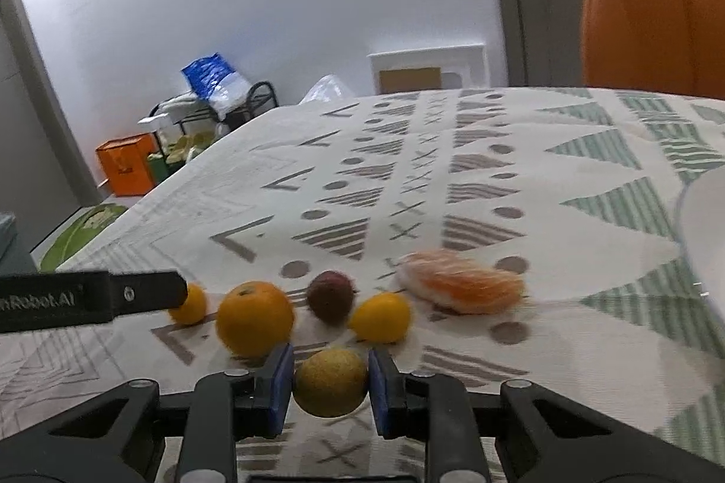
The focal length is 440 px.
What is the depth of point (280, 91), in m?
1.877
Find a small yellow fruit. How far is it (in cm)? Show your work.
Location: (382, 320)
Edges: (351, 317), (411, 317)
Size in the image = 411 - 351 = 60 px
True size ≈ 2.8 cm
Distance from the camera = focal length * true size / size in the image = 440 * 2.8 / 60 = 20.5 cm
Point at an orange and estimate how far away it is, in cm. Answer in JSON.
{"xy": [256, 315], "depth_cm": 20.0}
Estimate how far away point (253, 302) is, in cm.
20.2
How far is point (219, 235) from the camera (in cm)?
30.9
